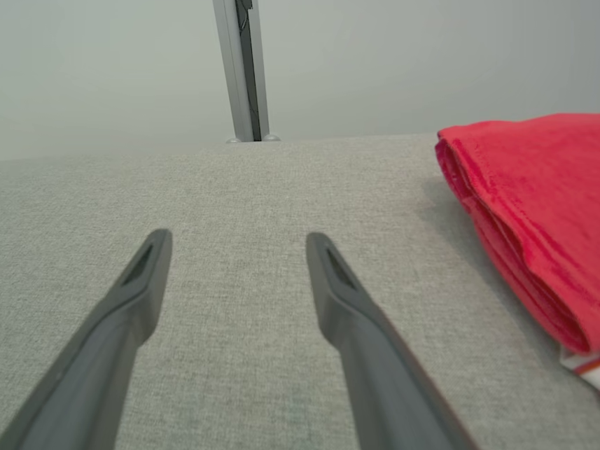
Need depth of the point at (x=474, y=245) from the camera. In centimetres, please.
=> 22.5 centimetres.
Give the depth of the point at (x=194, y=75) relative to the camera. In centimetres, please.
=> 61.8 centimetres.
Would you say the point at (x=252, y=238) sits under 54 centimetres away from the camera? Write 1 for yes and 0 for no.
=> 1
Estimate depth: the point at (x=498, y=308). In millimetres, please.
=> 188 millimetres.
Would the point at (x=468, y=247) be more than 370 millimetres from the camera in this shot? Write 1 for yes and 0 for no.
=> 0
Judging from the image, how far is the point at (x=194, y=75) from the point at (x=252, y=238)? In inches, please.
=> 20.1 inches.
